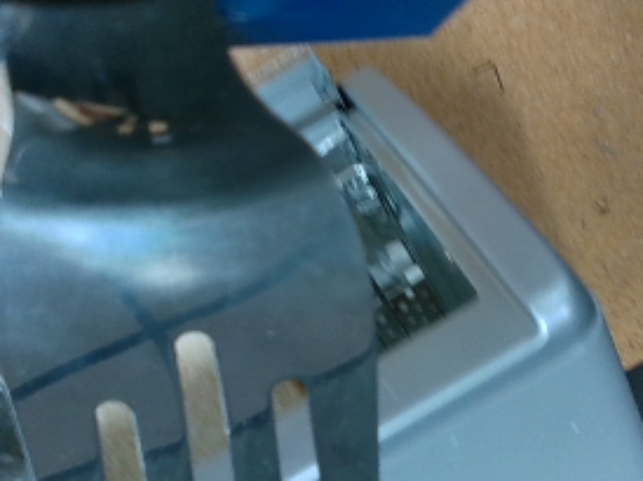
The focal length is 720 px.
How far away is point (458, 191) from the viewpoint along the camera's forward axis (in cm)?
25.1

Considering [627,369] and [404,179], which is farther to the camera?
[627,369]

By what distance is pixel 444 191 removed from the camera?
254 mm

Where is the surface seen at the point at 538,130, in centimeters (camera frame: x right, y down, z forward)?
(13.9, -7.1, 46.4)

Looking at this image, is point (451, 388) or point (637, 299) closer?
point (451, 388)

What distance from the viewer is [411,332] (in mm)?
384

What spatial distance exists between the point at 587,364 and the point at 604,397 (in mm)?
17

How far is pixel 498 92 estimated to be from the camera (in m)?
0.444

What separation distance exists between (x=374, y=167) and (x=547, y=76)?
191mm

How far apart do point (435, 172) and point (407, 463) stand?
0.103m

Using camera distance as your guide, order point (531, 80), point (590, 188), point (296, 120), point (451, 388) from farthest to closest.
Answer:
point (590, 188) > point (531, 80) > point (296, 120) > point (451, 388)

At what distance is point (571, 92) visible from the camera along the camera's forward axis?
45.8cm

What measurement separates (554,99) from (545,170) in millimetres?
48

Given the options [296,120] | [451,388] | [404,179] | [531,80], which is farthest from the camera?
[531,80]

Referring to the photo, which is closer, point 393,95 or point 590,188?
point 393,95

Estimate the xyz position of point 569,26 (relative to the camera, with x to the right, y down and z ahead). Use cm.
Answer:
(14.8, -12.8, 43.5)

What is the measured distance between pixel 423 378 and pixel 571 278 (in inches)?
2.13

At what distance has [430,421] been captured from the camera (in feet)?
0.713

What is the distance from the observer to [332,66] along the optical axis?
0.412 m

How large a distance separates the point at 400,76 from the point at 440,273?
168 mm

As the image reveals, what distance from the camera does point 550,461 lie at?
0.237 meters

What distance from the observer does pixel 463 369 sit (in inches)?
8.54

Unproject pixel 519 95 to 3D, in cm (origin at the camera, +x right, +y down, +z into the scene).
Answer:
(12.3, -9.0, 44.9)
